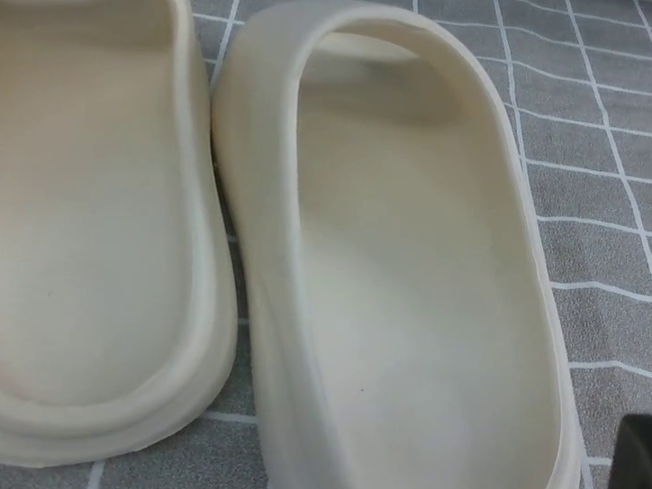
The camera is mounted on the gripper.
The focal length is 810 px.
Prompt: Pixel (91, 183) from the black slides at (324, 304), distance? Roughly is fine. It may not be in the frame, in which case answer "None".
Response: None

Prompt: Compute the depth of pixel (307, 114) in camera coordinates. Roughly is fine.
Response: ~13 inches

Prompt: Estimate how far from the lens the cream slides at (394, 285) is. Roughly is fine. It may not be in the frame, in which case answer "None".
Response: ~11 inches

